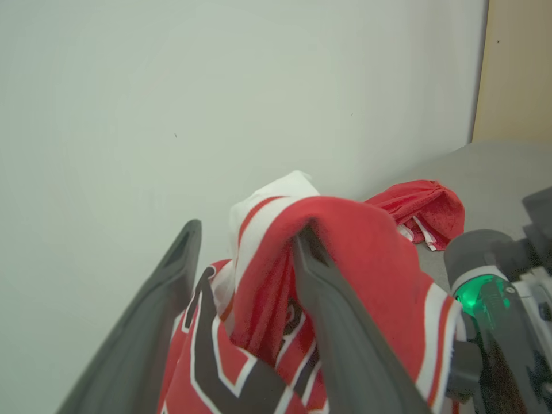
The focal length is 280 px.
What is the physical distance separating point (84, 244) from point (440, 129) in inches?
53.97

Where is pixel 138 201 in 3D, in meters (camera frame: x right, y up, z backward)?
(-0.281, 0.012, -0.543)

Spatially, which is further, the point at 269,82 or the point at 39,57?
the point at 269,82

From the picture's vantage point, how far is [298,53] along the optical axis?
0.708 m

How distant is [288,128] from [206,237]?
0.356m

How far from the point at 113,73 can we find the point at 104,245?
32.6cm

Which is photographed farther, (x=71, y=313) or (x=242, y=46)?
(x=242, y=46)

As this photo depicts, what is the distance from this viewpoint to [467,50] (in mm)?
1217

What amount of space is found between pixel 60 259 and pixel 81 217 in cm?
9.2

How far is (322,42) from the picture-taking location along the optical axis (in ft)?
2.443

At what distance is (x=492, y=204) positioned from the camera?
0.633 meters

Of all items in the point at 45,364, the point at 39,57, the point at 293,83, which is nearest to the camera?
the point at 39,57

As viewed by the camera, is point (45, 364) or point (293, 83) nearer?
point (45, 364)

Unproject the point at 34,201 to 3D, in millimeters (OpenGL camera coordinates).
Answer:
(-420, 11, -429)

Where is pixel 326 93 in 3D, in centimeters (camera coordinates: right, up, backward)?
(14.0, 31.5, -79.6)

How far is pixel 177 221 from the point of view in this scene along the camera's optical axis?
604mm

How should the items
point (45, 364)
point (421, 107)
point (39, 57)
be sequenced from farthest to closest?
point (421, 107)
point (45, 364)
point (39, 57)

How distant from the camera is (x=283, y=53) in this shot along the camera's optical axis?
2.228ft

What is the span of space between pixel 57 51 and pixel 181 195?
33.3 cm

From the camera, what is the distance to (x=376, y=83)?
91.5cm

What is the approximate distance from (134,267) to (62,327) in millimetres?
183

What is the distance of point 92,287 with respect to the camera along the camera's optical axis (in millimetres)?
516

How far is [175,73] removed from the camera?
53.7 cm
